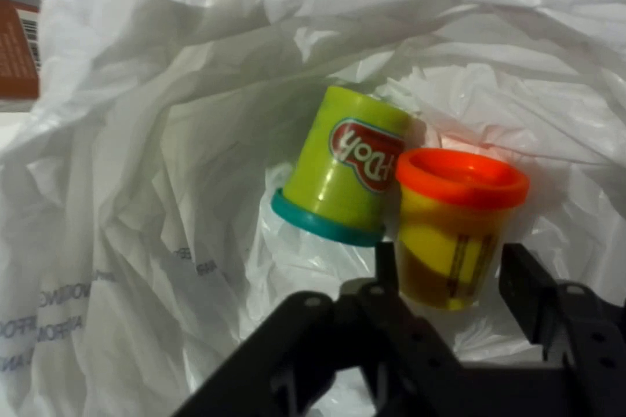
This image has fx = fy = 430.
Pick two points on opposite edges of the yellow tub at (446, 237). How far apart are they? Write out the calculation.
Physical span ≈ 6.4 cm
Opposite edges: (430, 306), (468, 153)
Apparent span = √((468 − 430)² + (306 − 153)²) = 158 px
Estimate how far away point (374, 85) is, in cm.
17.6
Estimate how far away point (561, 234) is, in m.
0.186
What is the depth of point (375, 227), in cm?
17.2
